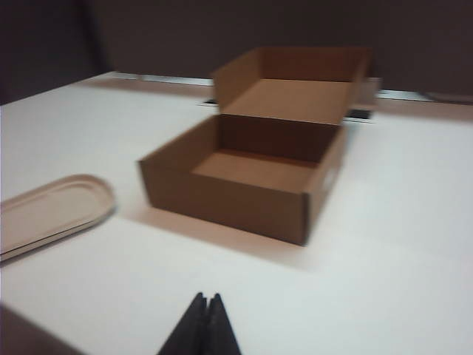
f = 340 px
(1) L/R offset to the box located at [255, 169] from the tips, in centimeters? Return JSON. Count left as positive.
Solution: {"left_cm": -2.3}
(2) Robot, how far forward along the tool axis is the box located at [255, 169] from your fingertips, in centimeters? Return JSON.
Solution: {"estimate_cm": 35.7}
